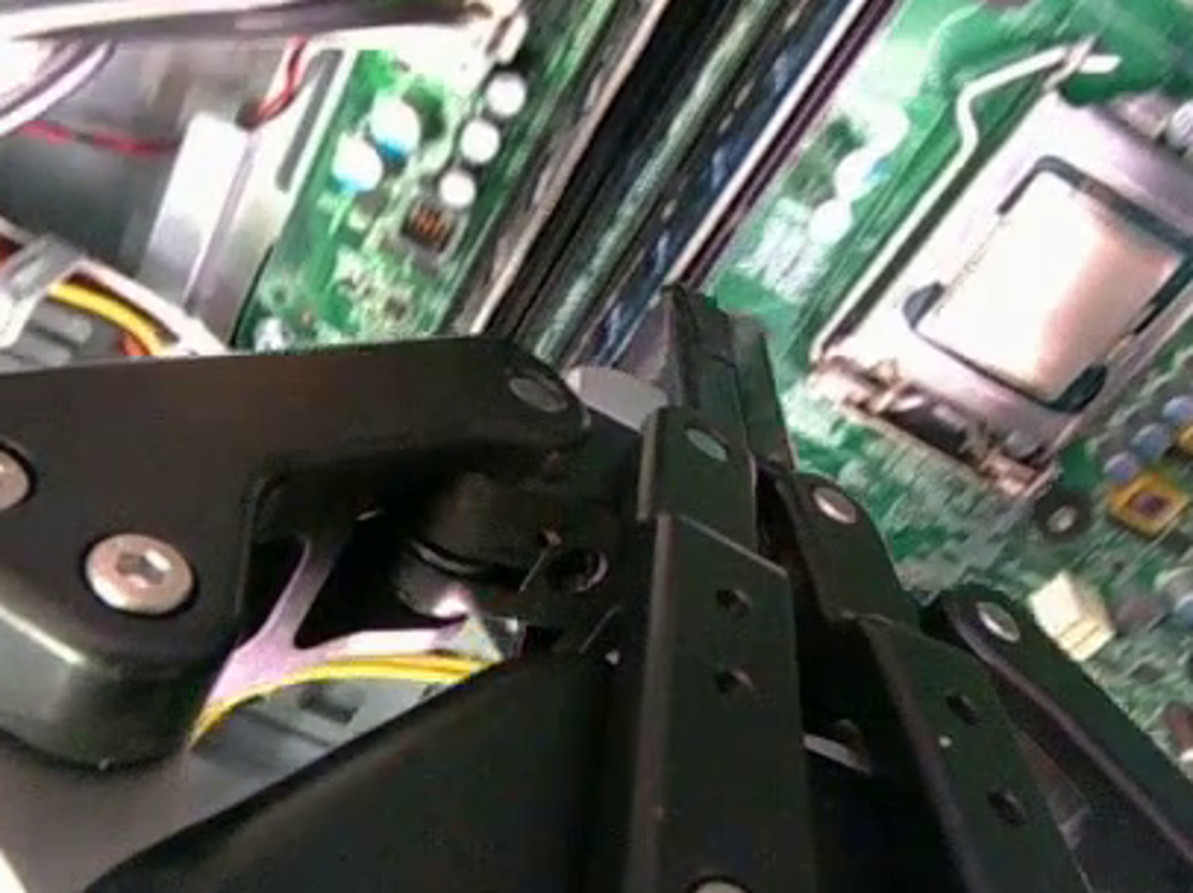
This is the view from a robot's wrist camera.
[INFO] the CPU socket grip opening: 6.5 cm
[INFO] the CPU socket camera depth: 19.7 cm
